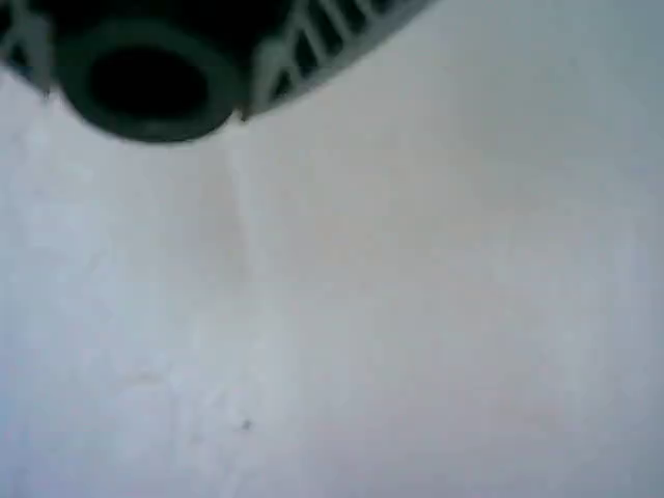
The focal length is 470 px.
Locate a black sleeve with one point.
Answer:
(150,84)

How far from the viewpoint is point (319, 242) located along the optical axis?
0.713 feet

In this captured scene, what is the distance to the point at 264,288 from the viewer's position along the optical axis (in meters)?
0.221

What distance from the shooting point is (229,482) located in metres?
0.217

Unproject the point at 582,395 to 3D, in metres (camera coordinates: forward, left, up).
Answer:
(0.192, -0.098, -0.060)

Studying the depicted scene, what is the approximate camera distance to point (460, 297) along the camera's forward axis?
204 millimetres

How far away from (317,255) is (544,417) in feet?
0.387

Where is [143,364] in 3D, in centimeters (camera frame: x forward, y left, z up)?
(23.0, 9.8, -5.6)

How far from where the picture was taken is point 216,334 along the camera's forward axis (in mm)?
224

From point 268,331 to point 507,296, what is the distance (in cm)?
10.9

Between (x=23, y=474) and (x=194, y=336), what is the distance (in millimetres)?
119

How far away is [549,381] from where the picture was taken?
195 mm

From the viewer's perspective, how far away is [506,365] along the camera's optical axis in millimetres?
198

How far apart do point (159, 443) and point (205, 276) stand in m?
0.083

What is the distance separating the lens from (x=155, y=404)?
0.227 meters
